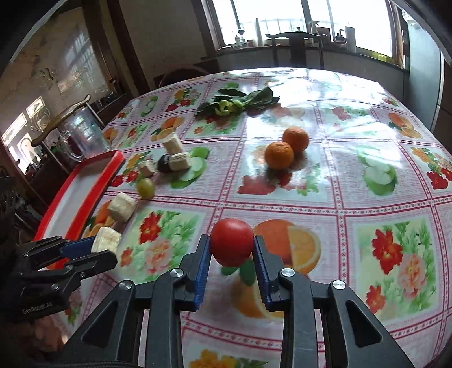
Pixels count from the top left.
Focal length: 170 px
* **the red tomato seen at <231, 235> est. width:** 1 in
